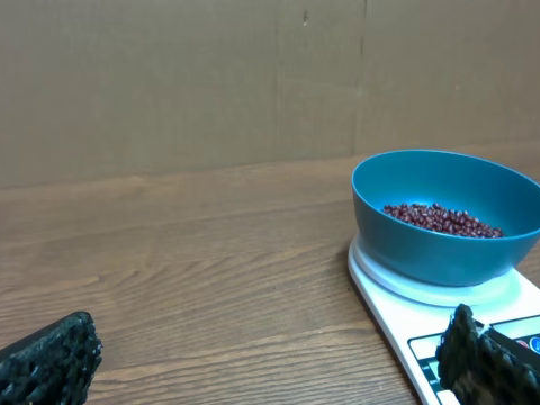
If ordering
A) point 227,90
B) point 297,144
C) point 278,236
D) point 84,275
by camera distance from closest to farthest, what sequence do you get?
point 84,275 → point 278,236 → point 227,90 → point 297,144

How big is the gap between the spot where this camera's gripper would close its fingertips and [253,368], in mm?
212

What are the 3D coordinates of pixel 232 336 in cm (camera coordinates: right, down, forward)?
(-3.2, 11.4, 31.0)

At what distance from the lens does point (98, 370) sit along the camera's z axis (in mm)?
284

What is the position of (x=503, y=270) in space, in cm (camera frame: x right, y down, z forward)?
(18.2, 5.3, 28.0)

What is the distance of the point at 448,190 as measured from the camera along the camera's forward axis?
1.288 feet

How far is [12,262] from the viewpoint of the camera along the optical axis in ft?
1.329

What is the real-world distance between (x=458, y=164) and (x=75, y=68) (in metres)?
0.516

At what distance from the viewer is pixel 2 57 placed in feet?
1.621

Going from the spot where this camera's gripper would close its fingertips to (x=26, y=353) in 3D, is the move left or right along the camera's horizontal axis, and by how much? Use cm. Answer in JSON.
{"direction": "left", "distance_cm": 4.8}

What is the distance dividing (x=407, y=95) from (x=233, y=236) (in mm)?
425

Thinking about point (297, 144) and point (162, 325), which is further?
point (297, 144)

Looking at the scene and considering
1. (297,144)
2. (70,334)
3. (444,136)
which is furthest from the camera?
(444,136)

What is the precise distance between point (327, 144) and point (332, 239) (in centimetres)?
26.9

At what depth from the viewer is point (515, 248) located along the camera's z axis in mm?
258

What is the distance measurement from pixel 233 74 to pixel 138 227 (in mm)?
276

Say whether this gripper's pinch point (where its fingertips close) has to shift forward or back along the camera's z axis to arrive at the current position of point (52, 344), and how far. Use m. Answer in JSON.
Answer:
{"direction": "back", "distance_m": 0.017}

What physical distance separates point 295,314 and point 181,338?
10.1cm

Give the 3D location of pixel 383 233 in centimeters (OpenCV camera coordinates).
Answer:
(9.1, 2.5, 29.3)

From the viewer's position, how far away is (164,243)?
17.03 inches

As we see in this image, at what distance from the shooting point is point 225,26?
21.05 inches

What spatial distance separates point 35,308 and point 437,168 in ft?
1.398

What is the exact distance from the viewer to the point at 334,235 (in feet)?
1.446

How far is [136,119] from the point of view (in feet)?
1.864

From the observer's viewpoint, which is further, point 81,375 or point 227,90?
point 227,90

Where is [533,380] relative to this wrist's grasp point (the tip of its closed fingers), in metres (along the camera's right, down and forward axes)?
(0.047, -0.002, -0.030)
